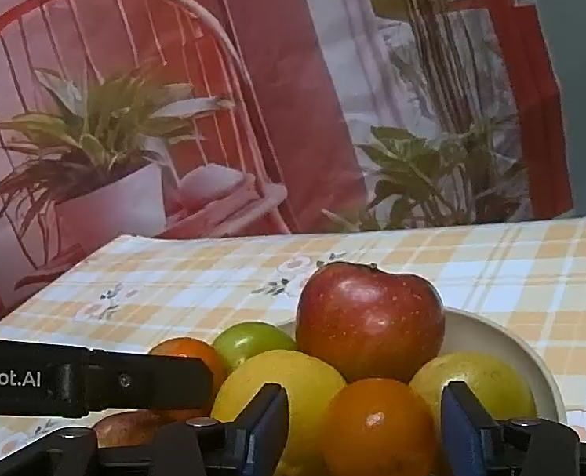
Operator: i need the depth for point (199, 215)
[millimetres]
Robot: Roughly 751mm.
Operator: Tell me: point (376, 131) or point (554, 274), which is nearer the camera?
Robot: Point (554, 274).
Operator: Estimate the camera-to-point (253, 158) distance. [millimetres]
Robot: Roughly 765mm.
